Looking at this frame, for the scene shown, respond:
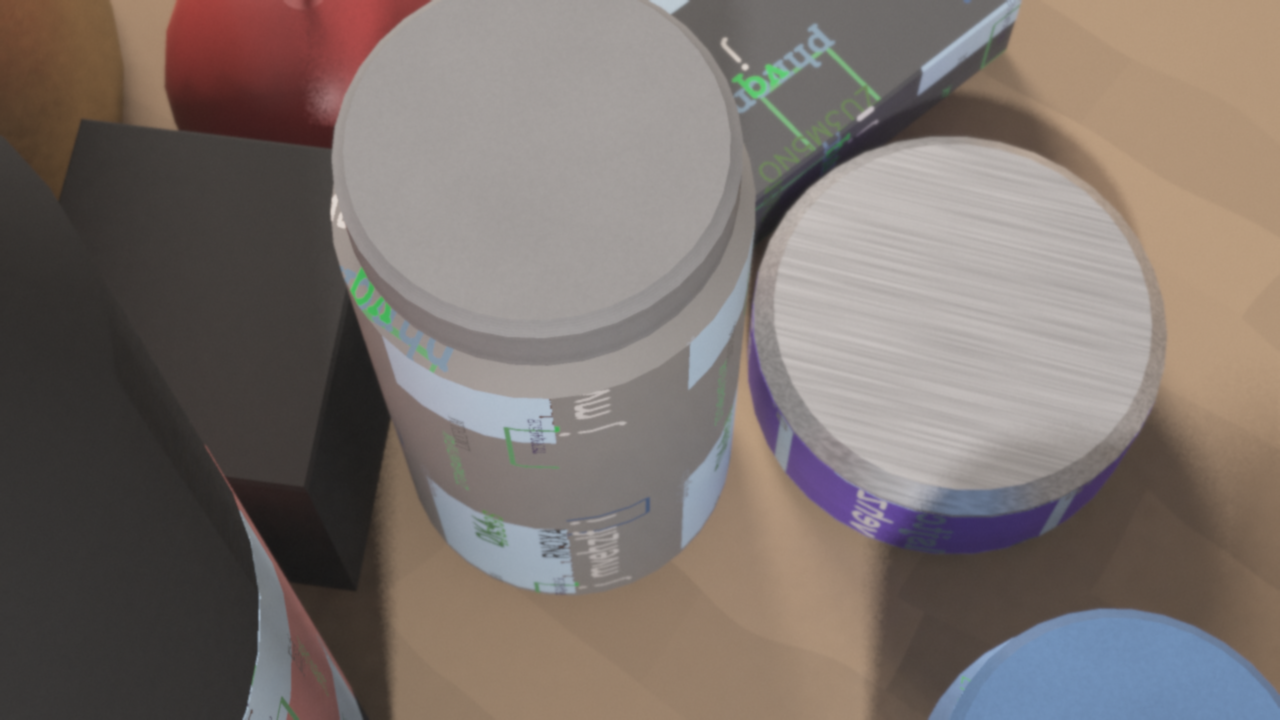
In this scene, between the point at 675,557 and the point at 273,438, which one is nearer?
the point at 273,438

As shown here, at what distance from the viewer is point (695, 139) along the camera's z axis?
1.026 ft

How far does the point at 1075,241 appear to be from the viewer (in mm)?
421

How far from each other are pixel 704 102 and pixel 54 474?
0.151 meters

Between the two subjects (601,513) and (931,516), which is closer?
(601,513)

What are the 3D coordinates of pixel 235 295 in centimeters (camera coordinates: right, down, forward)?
(-7.6, -1.2, 38.2)

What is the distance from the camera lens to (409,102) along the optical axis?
1.035 feet

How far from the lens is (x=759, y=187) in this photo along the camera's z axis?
43.7cm

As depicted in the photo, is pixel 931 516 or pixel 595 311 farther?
pixel 931 516

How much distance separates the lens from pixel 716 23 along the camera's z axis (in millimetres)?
452

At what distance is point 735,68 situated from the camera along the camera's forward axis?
0.448 metres

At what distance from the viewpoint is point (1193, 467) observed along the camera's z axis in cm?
43.9

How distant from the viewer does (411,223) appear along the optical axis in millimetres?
308

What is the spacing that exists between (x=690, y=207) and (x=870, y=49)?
0.155 meters

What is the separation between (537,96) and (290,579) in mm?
153

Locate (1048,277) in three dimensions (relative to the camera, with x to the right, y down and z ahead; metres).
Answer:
(0.084, -0.017, 0.418)

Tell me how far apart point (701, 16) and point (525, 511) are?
0.136 meters
